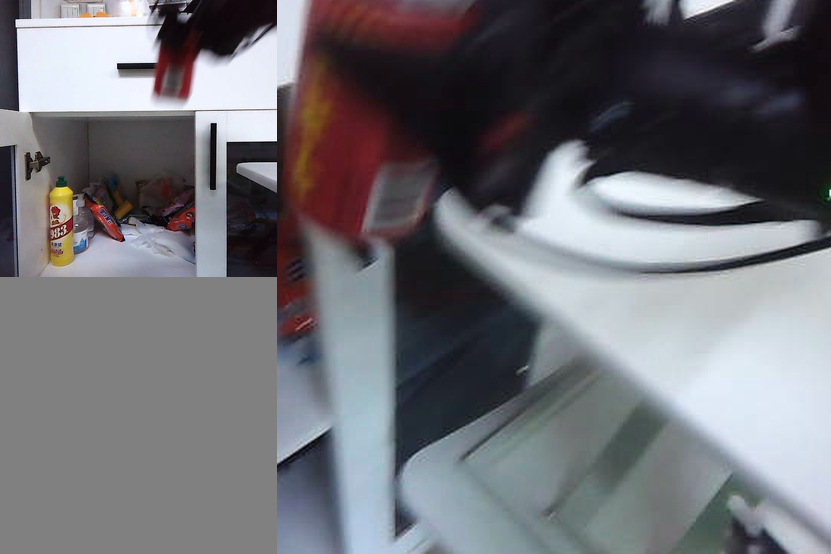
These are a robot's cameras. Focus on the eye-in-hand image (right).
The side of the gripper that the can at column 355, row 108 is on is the left.
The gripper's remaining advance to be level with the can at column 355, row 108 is 16.5cm.
